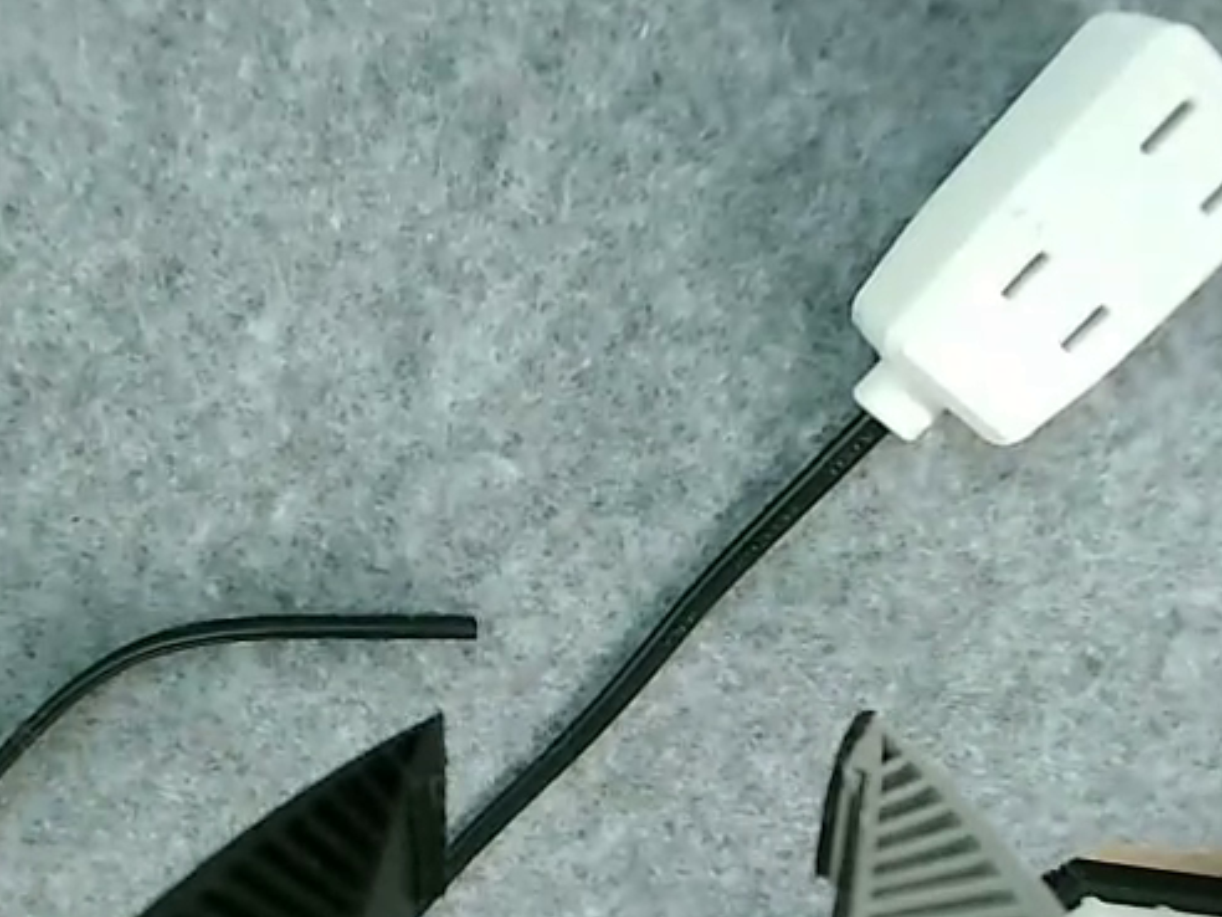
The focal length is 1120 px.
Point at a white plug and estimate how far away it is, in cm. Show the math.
Position in the image: (1131, 170)
Opposite edges: (967, 156), (1144, 334)
Size in the image = sqrt((1144 - 967)^2 + (334 - 156)^2) = 251 px
Actual size: about 3.2 cm
Distance = focal length * actual size / size in the image = 1120 * 3.2 / 251 = 14.3 cm
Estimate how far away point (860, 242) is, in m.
0.157
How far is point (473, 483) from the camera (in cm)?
17.1
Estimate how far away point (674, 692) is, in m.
0.193
